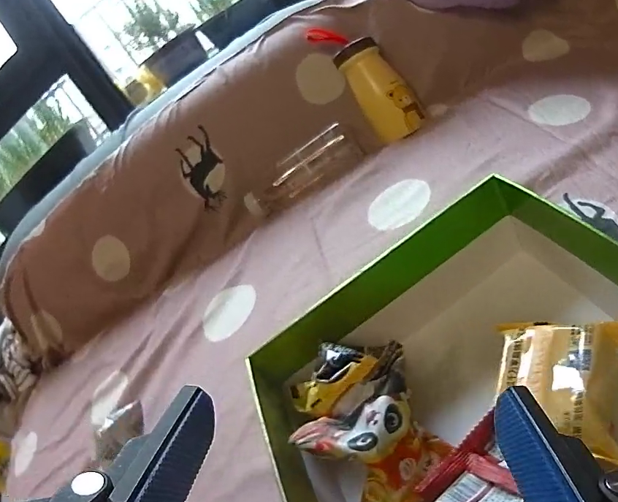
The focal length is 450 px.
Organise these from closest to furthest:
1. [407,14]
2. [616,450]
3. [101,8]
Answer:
[616,450]
[407,14]
[101,8]

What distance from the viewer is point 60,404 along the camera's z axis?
0.534 meters

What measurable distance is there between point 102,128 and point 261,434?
119.8cm

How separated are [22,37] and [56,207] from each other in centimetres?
73.3

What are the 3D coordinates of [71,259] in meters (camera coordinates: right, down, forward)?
(-0.375, 0.010, 0.643)

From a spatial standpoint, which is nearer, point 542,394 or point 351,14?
point 542,394

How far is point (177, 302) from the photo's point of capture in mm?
544

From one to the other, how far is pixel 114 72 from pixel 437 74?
98.2 centimetres

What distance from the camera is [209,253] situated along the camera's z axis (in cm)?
60.0

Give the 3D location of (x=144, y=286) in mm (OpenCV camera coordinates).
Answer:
(-251, 52, 653)

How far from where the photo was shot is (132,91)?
1189 millimetres

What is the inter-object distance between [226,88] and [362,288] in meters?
0.423

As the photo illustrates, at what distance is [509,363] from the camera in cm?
21.2

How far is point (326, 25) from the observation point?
0.564 m

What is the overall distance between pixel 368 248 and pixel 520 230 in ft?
0.511

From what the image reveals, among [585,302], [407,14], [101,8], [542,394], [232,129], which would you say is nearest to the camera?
[542,394]

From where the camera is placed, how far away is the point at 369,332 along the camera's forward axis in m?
0.293

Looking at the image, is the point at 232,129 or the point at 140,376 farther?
the point at 232,129

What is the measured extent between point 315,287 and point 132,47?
1106mm

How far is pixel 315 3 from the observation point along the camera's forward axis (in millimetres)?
607

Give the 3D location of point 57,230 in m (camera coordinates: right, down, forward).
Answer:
(-0.400, -0.036, 0.635)

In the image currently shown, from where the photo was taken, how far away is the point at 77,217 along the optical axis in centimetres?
63.1

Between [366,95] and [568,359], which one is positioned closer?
[568,359]
